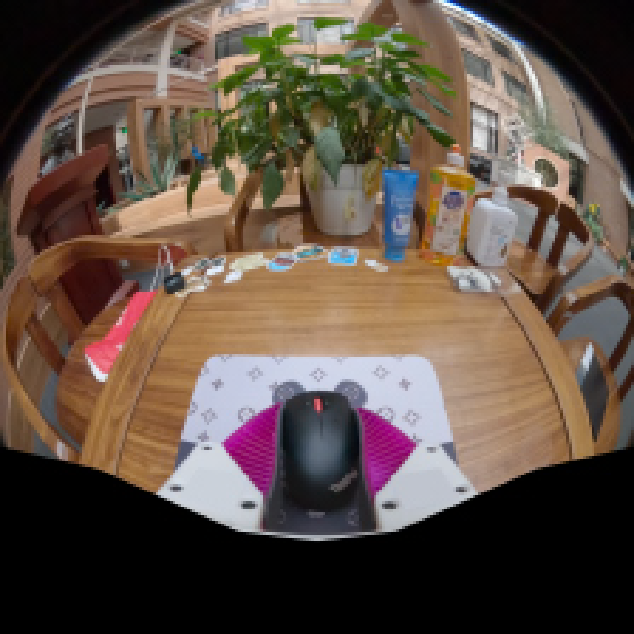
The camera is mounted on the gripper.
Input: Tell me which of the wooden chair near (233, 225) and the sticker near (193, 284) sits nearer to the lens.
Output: Pretty sure it's the sticker.
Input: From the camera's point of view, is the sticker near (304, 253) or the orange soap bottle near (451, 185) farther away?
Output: The sticker sits farther back.
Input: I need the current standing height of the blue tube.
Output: It stands 15 centimetres high.
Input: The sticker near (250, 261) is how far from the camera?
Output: The depth is 43 centimetres.
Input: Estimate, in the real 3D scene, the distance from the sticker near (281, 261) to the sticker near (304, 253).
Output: Best guess: 5 centimetres.
